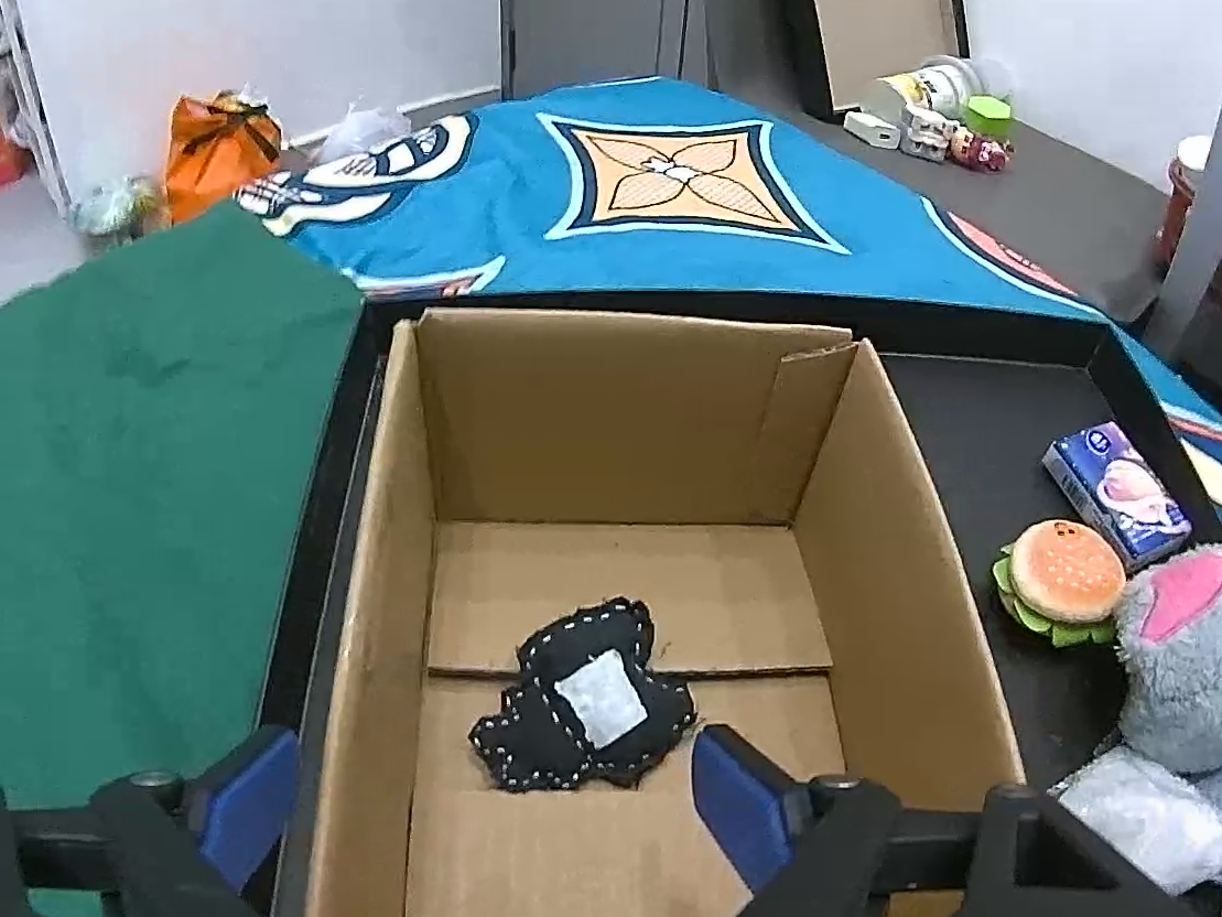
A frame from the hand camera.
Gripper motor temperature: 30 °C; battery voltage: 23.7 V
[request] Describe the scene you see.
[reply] I'm looking down into a cardboard box with a black stitched fabric item lying in it, and my two blue-padded gripper fingers are at the bottom of the view. The box sits in a black tray, with a toy burger, a small blue and purple pack and a grey plush toy on the right. Around it are a plain green cloth and a blue patterned cloth, with an orange bag and some small items in the background.
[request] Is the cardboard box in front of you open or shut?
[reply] The cardboard box is open at the top.
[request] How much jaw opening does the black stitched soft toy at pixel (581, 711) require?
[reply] ~0.058 m.
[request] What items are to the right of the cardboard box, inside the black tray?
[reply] A toy burger, a blue and purple pack, and a grey plush toy.
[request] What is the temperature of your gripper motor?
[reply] My gripper motor is at 30 °C.
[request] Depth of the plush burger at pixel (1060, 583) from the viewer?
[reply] ~0.255 m.
